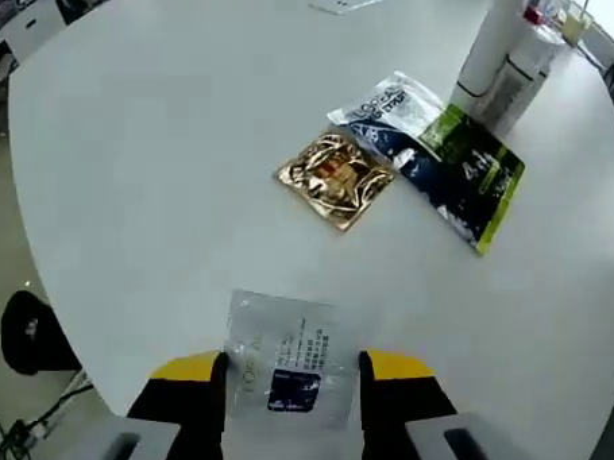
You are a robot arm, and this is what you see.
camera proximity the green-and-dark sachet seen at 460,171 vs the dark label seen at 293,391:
dark label
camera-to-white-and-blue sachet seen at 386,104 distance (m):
0.218
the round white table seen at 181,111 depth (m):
0.208
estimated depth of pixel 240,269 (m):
0.159
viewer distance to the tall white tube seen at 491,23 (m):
0.134
